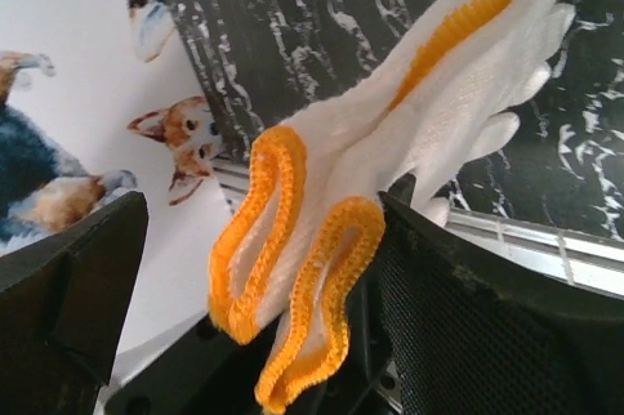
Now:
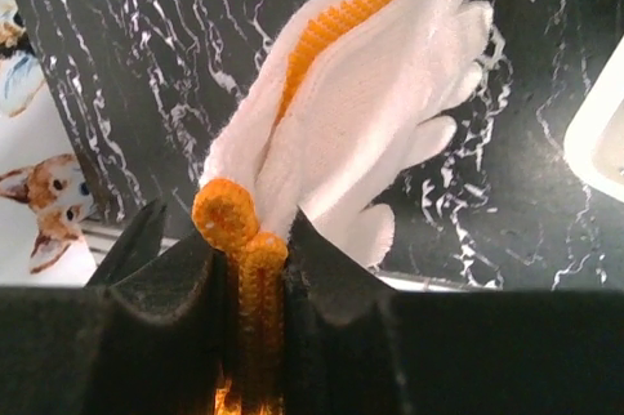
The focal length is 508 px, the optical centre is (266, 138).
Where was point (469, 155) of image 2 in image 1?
[620, 97]
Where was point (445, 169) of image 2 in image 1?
[588, 113]
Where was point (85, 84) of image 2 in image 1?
[212, 29]
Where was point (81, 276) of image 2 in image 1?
[213, 209]
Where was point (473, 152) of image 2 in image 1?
out of view
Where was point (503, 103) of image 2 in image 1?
out of view
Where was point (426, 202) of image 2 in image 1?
[564, 149]
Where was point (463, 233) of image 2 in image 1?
[608, 184]
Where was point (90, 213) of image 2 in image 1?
[220, 152]
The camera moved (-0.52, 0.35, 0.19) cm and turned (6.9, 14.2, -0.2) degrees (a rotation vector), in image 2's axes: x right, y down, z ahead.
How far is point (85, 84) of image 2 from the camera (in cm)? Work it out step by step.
Same point in image 1: (212, 29)
Lens distortion: small
Corrected for the turn = (212, 29) rotated by (-6.9, -14.2, 0.2) degrees = (81, 87)
Disparity in x = 81 - 85 = -4 px, too small to triangulate
Depth by eye ≈ 58.9 cm
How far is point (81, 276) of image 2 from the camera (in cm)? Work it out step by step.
Same point in image 1: (213, 209)
Lens distortion: small
Corrected for the turn = (213, 209) rotated by (-6.9, -14.2, 0.2) degrees = (76, 279)
Disparity in x = 76 - 81 = -5 px, too small to triangulate
Depth by eye ≈ 75.0 cm
